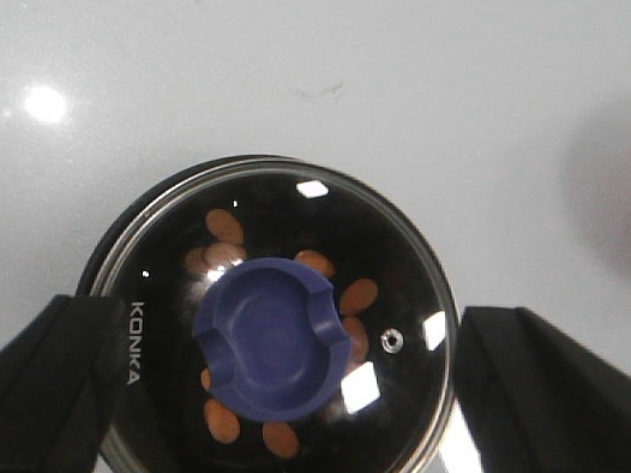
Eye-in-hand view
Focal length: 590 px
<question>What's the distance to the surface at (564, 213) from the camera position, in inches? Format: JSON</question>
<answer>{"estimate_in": 15.5}</answer>
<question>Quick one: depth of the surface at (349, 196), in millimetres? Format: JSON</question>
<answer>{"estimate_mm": 278}</answer>
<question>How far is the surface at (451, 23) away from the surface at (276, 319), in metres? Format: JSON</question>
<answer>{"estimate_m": 0.272}</answer>
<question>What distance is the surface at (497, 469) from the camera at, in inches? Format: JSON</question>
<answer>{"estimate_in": 3.5}</answer>
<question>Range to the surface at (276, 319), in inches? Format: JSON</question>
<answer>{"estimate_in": 8.8}</answer>
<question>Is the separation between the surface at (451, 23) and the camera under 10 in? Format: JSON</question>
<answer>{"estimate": false}</answer>
